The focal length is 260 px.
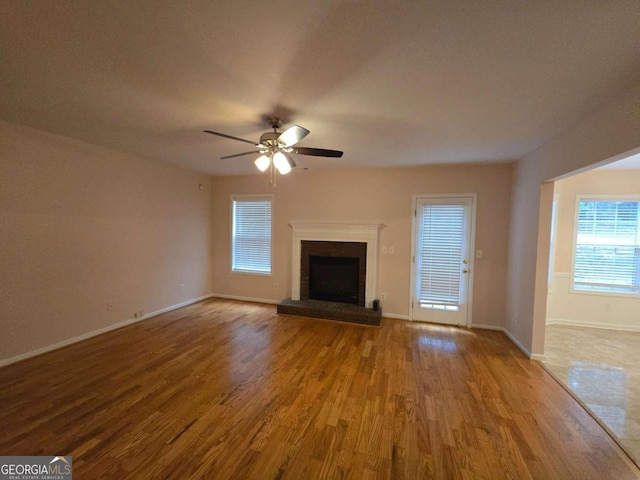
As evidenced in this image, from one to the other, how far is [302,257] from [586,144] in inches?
154

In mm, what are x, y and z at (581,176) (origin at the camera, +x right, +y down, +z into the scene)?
(4102, -996, 4137)

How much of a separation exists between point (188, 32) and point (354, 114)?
1.37 m

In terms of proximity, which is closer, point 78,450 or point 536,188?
point 78,450

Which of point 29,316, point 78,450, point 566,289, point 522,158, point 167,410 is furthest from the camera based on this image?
point 566,289

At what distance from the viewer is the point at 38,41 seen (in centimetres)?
148

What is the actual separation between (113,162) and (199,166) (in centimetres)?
120

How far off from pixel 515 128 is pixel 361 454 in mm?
3115

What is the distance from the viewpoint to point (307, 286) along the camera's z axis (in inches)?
194

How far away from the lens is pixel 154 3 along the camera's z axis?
121 cm

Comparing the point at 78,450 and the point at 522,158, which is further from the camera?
the point at 522,158

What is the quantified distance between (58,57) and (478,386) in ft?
13.7

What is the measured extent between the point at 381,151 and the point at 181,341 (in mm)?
3597

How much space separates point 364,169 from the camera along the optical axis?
14.9 feet

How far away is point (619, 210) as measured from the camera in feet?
13.3

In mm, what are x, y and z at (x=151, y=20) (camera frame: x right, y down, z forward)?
(-840, -1095, 1315)

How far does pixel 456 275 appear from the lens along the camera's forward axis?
419 centimetres

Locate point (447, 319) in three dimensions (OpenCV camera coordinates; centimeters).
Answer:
(206, 128, 426)

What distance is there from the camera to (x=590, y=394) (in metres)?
2.47

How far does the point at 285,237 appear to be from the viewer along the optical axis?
5.06 metres

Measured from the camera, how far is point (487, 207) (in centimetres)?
403

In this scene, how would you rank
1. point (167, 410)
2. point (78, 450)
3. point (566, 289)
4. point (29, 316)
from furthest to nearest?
point (566, 289), point (29, 316), point (167, 410), point (78, 450)

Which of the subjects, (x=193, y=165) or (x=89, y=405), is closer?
(x=89, y=405)
